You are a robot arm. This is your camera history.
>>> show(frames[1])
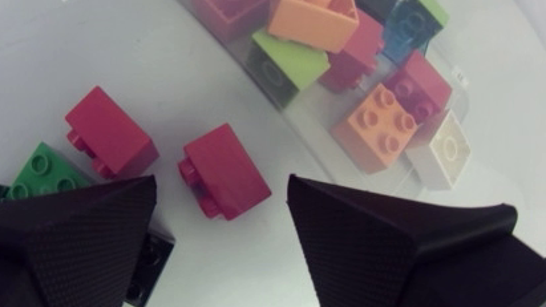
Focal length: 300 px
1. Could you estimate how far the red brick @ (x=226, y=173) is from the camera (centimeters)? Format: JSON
{"answer_cm": 10.6}
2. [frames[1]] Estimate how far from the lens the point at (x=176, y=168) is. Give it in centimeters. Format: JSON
{"answer_cm": 13.2}
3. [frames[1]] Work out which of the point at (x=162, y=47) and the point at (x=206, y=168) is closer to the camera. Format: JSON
{"answer": "point at (x=206, y=168)"}
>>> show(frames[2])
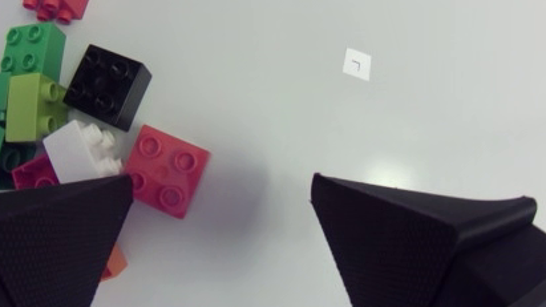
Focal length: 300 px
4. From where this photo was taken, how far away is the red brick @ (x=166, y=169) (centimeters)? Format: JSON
{"answer_cm": 11.9}
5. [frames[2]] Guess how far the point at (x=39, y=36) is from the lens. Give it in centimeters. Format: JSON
{"answer_cm": 11.0}
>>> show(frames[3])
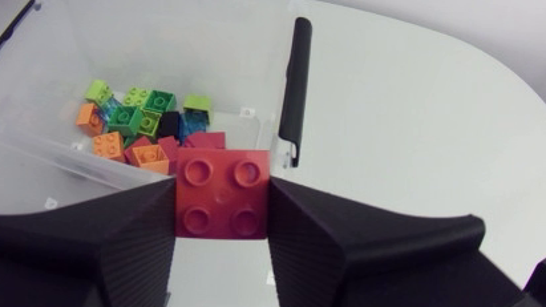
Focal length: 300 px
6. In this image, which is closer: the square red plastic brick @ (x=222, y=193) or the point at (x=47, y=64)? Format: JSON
{"answer": "square red plastic brick @ (x=222, y=193)"}
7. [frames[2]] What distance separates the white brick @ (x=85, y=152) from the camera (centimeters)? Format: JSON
{"answer_cm": 10.4}
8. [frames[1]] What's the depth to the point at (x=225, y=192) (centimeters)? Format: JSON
{"answer_cm": 10.5}
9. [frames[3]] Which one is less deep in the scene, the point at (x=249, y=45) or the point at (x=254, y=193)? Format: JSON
{"answer": "point at (x=254, y=193)"}
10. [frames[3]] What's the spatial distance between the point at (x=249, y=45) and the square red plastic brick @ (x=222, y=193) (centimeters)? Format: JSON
{"answer_cm": 21.5}
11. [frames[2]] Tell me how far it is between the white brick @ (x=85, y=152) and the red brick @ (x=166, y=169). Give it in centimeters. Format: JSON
{"answer_cm": 3.4}
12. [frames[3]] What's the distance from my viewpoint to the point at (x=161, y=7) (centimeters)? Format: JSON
{"answer_cm": 25.1}
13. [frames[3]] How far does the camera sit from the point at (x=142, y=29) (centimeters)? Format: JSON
{"answer_cm": 27.6}
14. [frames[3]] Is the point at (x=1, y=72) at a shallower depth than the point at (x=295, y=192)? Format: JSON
{"answer": false}
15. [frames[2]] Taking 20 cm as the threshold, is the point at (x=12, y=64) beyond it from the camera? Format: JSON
{"answer": false}
